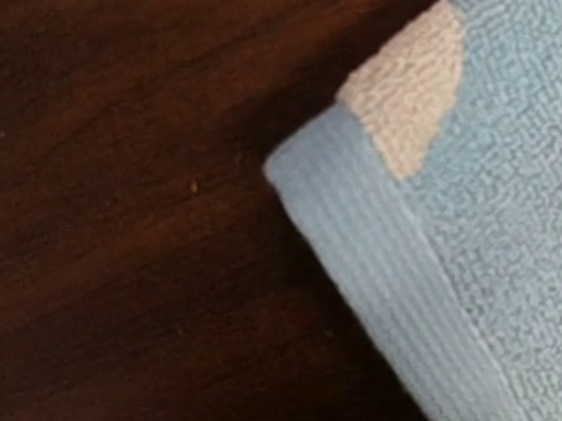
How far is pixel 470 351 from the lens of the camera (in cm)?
9.4

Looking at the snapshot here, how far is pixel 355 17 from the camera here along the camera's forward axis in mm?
95

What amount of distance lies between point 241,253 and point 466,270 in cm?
3.5

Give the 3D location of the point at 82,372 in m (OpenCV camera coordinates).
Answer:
(-0.034, 0.027, 0.101)

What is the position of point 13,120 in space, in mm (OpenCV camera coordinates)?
(-45, -14, 98)

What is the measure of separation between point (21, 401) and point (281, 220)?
2.24 inches

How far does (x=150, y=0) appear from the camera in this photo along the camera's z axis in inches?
3.79

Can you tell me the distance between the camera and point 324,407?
9.9 cm

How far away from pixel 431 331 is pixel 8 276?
0.232 feet

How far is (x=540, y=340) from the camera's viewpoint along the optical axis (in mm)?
93

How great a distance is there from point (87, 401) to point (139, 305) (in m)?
0.02

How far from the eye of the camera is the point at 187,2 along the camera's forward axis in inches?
3.78

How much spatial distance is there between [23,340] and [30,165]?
30 millimetres

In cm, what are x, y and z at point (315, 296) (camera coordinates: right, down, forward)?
(0.5, 1.4, 9.8)

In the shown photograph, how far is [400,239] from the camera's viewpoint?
93 mm

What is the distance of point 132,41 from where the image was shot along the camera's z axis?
97 millimetres

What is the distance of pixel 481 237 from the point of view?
0.303 ft

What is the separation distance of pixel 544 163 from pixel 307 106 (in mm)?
38
